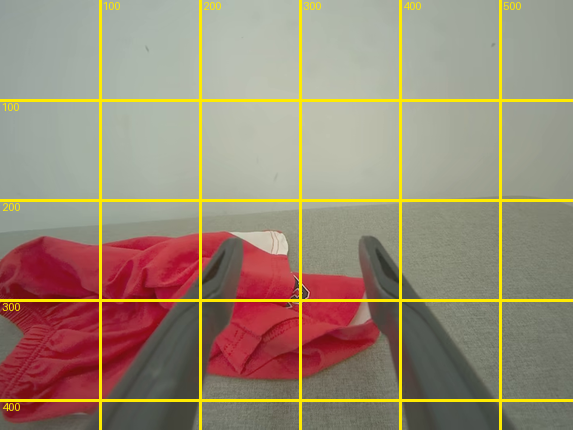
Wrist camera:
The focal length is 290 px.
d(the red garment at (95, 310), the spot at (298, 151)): 0.38 metres.
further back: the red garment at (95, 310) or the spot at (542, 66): The spot at (542, 66).
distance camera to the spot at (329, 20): 0.43 metres.
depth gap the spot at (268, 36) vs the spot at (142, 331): 0.24 metres.
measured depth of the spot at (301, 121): 0.51 metres.
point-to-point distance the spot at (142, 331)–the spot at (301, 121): 0.40 metres.
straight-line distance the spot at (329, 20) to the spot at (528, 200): 0.39 metres.
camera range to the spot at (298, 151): 0.53 metres.
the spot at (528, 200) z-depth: 0.38 metres.
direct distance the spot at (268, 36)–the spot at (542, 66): 0.43 metres.
